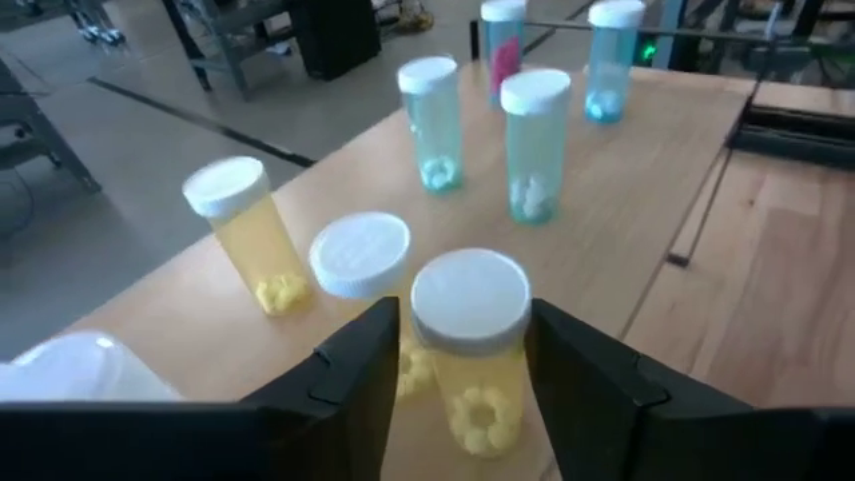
How far does the hand have to reach forward to get level with the cap at (361, 246)? Tell me briefly. 0.3 inches forward.
the yellow bottle at (470, 285) less than 0.3 inches from the end effector fingertips
Reply YES or NO. NO.
how much do we translate the arm in the plane normal to the approach direction to target the cap at (361, 246)
Answer in a sentence. Shift 1.1 inches to the left and 0.7 inches up.
